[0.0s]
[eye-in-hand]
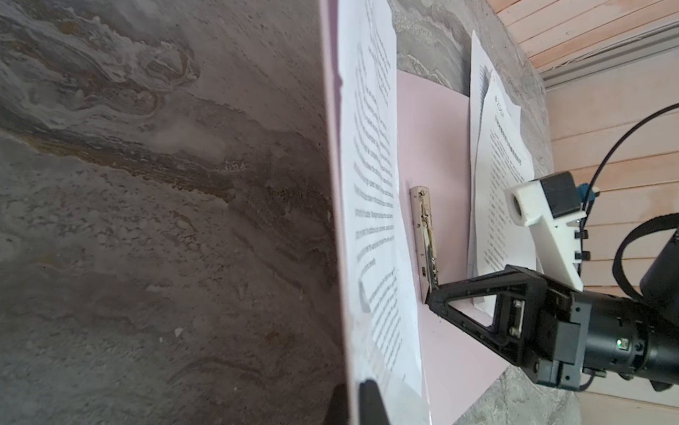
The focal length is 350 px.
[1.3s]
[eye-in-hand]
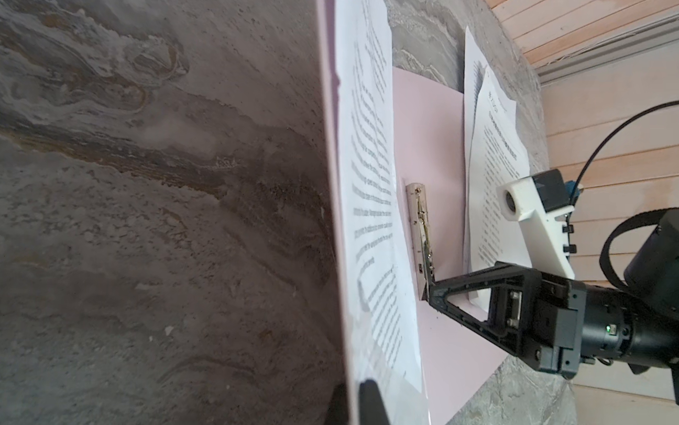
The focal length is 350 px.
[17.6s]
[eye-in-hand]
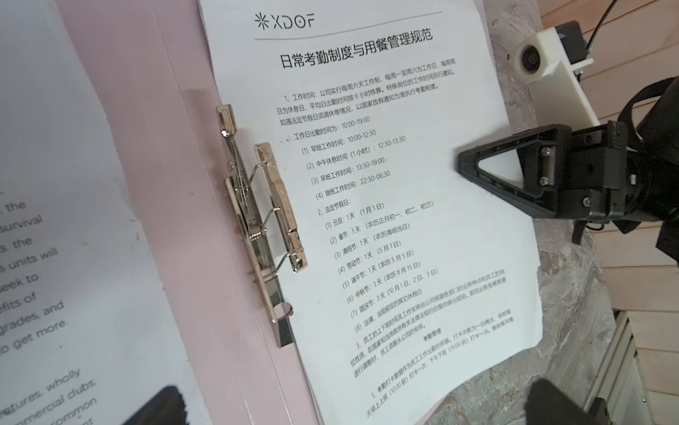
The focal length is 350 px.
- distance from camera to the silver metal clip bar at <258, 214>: 20.2 cm
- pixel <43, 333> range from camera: 14.5 cm
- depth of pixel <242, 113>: 20.8 cm
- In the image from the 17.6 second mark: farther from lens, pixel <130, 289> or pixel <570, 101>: pixel <570, 101>
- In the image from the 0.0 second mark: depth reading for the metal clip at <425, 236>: 32.1 cm
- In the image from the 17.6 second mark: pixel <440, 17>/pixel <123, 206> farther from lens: pixel <440, 17>
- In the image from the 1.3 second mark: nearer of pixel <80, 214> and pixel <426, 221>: pixel <80, 214>
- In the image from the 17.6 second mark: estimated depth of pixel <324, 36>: 25.2 cm
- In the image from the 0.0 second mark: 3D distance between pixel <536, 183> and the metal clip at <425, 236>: 10.1 cm
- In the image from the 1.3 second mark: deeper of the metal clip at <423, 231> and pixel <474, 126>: pixel <474, 126>
